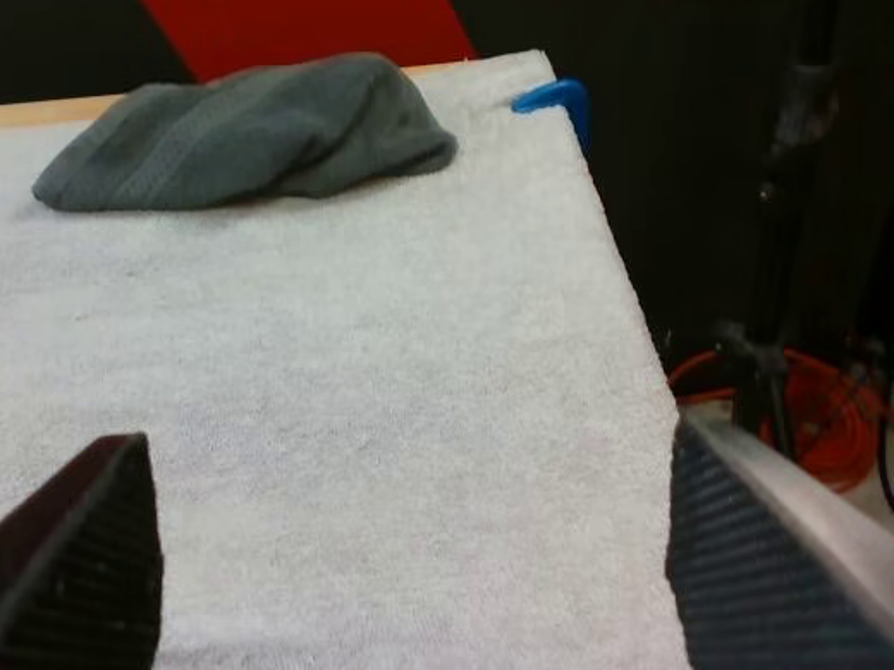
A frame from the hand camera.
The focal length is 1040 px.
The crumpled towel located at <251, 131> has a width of 87 mm.
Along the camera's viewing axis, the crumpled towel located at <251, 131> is 675 mm out.
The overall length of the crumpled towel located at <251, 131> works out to 267 mm.
